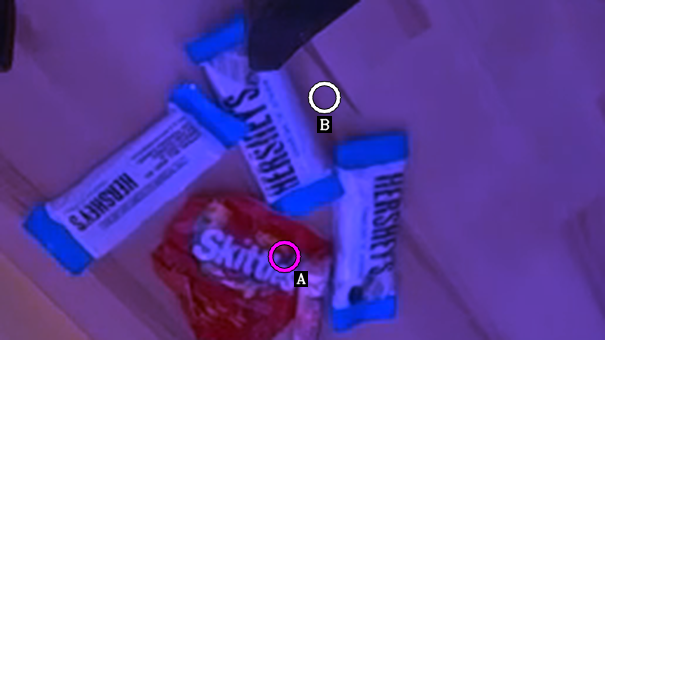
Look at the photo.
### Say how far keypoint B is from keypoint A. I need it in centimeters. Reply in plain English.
I get 7.3 cm.

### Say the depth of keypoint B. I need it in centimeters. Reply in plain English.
It's about 31.7 cm away.

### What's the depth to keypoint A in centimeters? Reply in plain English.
It's roughly 33.8 cm from the lens.

